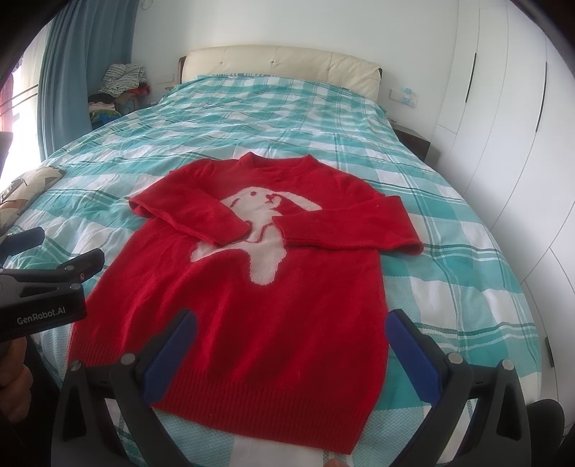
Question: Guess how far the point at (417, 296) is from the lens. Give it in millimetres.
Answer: Approximately 240 mm.

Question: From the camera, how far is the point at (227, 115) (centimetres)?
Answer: I'd say 83.0 cm.

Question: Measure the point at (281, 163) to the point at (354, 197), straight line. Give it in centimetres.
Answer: That's roughly 17.1 cm.

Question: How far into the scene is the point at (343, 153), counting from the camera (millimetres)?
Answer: The camera is 554 mm from the point at (343, 153).

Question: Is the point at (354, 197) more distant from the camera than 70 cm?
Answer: no

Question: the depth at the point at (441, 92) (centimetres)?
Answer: It's 120.4 cm away.

